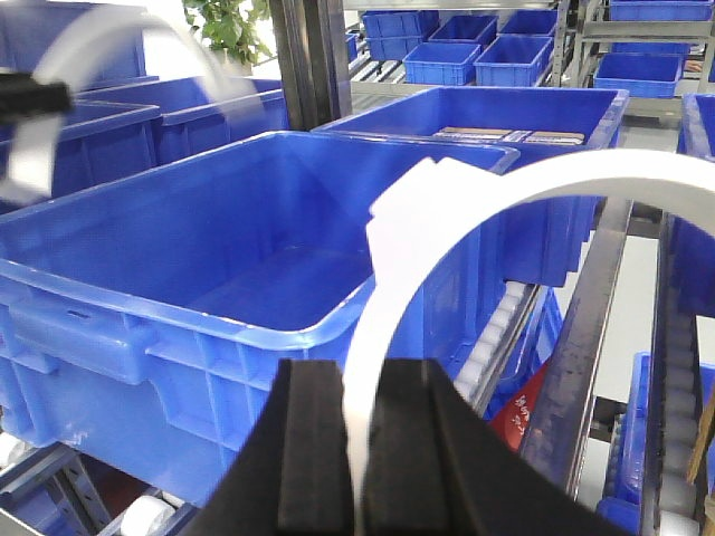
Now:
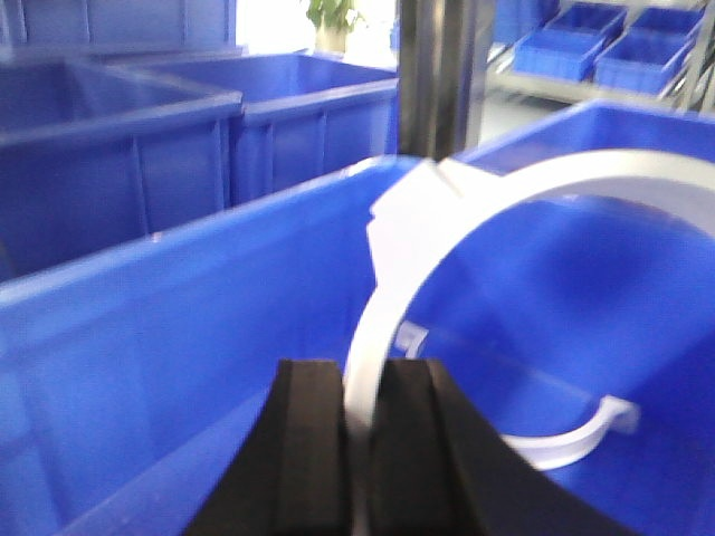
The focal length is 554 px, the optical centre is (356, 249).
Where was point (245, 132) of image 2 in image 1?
[165, 133]
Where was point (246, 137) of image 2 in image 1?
[167, 136]
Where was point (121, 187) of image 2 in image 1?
[76, 177]
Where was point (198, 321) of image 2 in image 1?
[151, 236]
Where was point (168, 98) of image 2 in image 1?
[100, 115]
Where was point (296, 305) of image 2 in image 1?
[218, 233]
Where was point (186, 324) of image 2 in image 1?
[143, 237]
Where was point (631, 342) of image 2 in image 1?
hidden
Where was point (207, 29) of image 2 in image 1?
[121, 65]
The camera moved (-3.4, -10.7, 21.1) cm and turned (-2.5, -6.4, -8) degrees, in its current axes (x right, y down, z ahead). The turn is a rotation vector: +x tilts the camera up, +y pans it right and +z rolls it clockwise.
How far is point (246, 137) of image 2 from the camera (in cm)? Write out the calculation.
In image 1: (167, 136)
Lens distortion: small
Corrected for the turn = (167, 136) rotated by (2.5, 6.4, 8) degrees = (251, 94)
Shift in y = 94 − 137 = -43 px
Pixels from centre = 94 − 249 = -155 px
Depth = (focal length × move down − pixels from centre × move ahead) / shift = (554 × (-10.7) − (-155) × 21.1) / (-43) = (-5927.8 − (-3270.5)) / (-43) = -2657.3 / (-43) = 61.8 cm
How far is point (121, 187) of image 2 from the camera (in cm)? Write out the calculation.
In image 1: (76, 177)
Lens distortion: small
Corrected for the turn = (76, 177) rotated by (2.5, 6.4, 8) degrees = (161, 124)
Shift in y = 124 − 187 = -63 px
Pixels from centre = 124 − 249 = -125 px
Depth = (focal length × move down − pixels from centre × move ahead) / shift = (554 × (-10.7) − (-125) × 21.1) / (-63) = (-5927.8 − (-2637.5)) / (-63) = -3290.3 / (-63) = 52.2 cm
